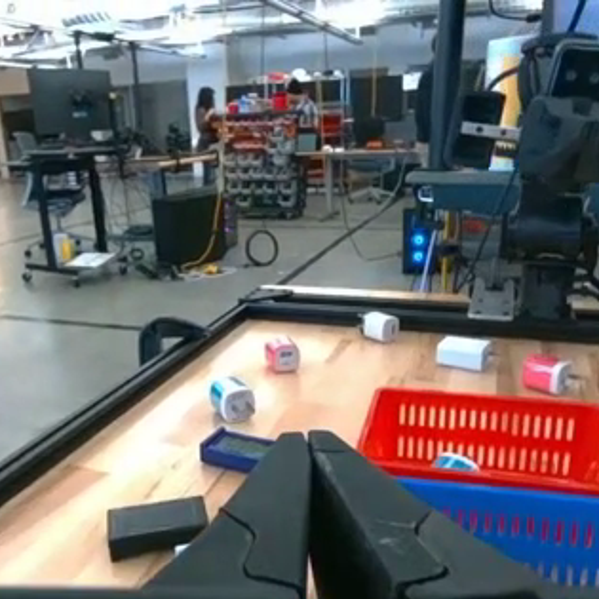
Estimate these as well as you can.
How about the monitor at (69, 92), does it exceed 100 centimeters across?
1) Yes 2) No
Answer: 2
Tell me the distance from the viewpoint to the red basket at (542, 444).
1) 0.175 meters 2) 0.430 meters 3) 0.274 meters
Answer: 2
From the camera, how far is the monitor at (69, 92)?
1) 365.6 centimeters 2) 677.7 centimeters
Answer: 1
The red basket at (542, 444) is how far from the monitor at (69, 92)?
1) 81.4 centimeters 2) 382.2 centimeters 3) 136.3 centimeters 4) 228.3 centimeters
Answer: 2
